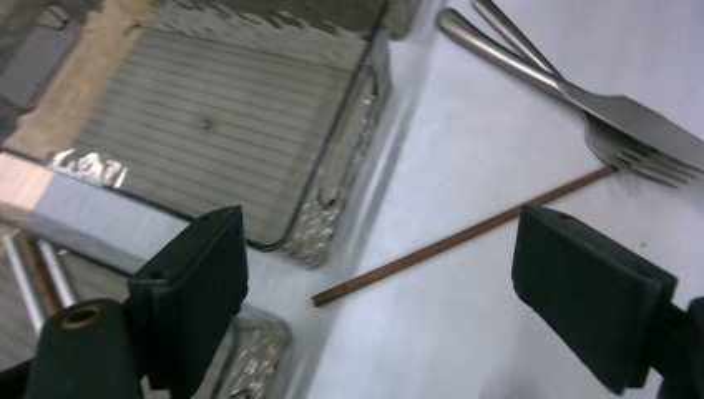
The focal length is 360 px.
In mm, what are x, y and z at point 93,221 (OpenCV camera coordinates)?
(-195, 17, 270)

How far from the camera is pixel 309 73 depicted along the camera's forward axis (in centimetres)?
28.0

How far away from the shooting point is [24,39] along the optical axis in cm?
26.1

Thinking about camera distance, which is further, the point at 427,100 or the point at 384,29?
the point at 427,100

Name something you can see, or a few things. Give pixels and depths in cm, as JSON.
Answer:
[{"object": "thin brown chopstick", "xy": [465, 238], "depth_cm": 22.2}]

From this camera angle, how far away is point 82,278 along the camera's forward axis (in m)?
0.26

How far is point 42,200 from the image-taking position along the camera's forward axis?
283 mm

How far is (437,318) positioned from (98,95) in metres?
0.33

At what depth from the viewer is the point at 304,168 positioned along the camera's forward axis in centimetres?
25.5

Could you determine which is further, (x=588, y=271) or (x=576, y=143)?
(x=576, y=143)

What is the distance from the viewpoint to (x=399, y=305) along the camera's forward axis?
0.715 ft

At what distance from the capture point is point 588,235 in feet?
0.25

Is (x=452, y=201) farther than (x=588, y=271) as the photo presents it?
Yes

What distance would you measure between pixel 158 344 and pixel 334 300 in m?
0.17

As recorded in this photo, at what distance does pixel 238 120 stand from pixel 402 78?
0.422ft

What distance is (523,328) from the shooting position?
0.668 feet

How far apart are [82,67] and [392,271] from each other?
1.007 feet

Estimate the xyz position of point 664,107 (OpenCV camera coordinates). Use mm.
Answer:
(201, -59, 229)
